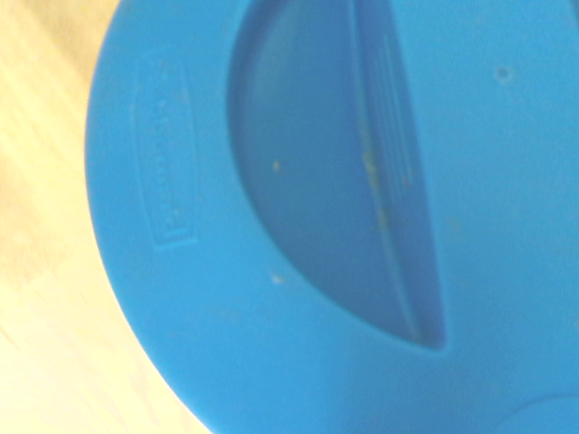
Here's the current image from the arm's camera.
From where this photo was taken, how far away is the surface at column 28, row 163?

approx. 31.6 cm

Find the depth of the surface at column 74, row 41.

approx. 29.9 cm

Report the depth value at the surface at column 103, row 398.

approx. 39.2 cm

